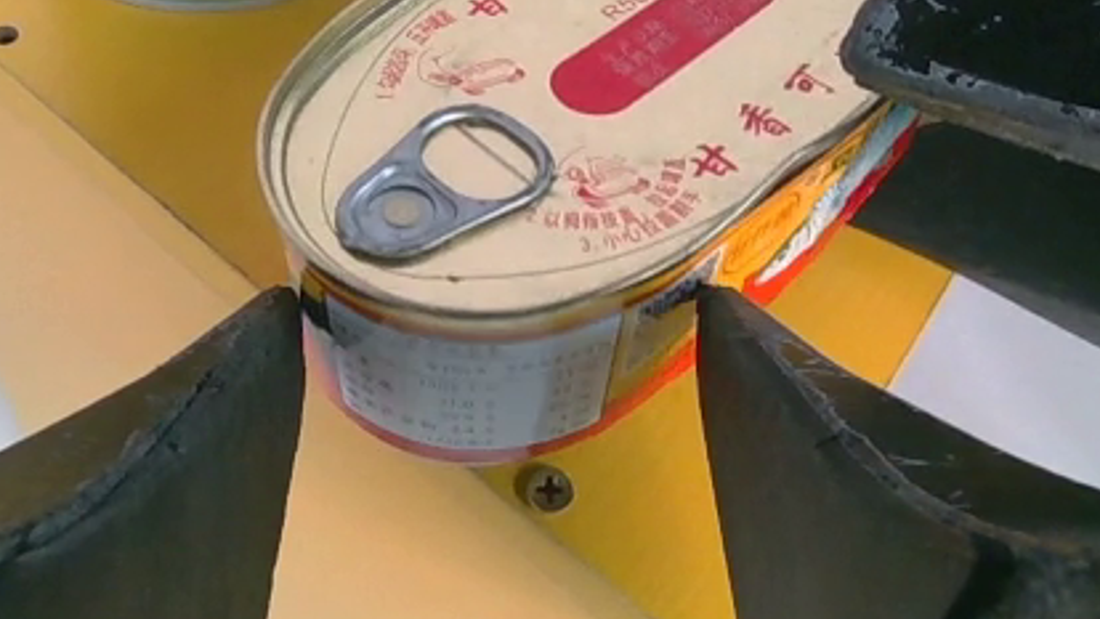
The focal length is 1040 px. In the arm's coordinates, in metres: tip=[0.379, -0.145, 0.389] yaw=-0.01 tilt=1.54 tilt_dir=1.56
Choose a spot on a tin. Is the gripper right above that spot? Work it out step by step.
Tin: at (591, 118)
Going straight down, the gripper lands at: (497, 316)
Error right in the image: about 0.011 m
Error up in the image: about 0.024 m
Image right, in the arm's axes = (cos(yaw), sin(yaw)) = (cos(-0.01), sin(-0.01)) = (1.000, -0.010)
Image up, in the arm's axes = (-sin(yaw), cos(yaw)) = (0.010, 1.000)
Move = error right * image right + error up * image up = 0.011 * (1.000, -0.010) + 0.024 * (0.010, 1.000) = (0.011, 0.024) m
Target = tip + move = (0.379, -0.145) + (0.011, 0.024) = (0.390, -0.121) m
Length of the move = sqrt(0.011^2 + 0.024^2) = 0.026 m
Lined up (within 0.02 m)? 0.026 >= 0.02, so no
